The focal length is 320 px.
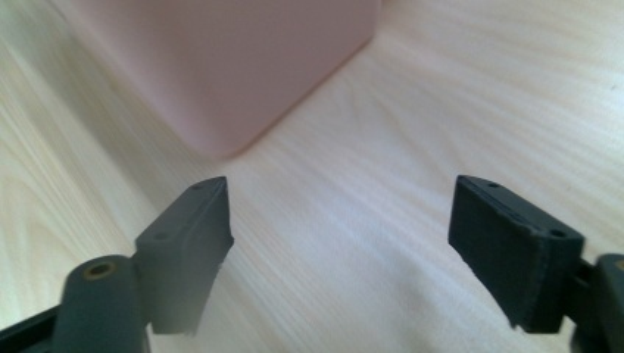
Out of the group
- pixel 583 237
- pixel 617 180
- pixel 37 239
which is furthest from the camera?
pixel 37 239

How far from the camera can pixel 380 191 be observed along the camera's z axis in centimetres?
16.3

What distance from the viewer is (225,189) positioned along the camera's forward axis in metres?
0.10

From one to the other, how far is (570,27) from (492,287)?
0.671ft

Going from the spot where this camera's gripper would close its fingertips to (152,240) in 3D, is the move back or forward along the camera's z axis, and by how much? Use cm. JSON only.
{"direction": "back", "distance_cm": 4.7}

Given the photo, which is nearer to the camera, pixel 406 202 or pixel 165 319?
pixel 165 319

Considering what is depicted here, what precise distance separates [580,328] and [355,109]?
14.5 centimetres

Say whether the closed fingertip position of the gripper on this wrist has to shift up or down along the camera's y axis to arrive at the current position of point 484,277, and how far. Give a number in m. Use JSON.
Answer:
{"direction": "down", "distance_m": 0.020}

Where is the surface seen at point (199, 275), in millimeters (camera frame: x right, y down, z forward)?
(-27, 24, 76)

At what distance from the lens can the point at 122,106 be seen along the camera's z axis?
21.1 centimetres

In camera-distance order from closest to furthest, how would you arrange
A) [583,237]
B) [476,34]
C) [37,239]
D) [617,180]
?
1. [583,237]
2. [617,180]
3. [37,239]
4. [476,34]

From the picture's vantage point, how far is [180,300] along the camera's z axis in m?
0.07

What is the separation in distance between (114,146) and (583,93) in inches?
10.81

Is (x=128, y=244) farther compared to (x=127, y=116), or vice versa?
(x=127, y=116)

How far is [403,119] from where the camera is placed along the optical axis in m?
0.18

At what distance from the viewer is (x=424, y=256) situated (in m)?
0.15

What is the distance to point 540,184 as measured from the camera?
155 millimetres

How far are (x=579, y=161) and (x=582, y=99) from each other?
4.1 cm

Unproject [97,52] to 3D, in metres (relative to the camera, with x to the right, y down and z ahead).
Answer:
(-0.162, -0.094, 0.240)

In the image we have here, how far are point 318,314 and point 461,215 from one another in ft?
0.26

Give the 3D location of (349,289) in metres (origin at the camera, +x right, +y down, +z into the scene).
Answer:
(0.017, 0.051, 0.144)

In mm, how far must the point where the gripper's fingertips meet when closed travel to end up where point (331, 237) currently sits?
49

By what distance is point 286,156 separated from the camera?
0.18m

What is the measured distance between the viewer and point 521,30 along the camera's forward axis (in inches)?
7.93

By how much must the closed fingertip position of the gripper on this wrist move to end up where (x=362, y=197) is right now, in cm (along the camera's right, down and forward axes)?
(1.7, 0.5, 5.1)

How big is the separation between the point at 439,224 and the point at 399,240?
21 millimetres

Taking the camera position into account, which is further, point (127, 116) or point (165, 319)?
point (127, 116)
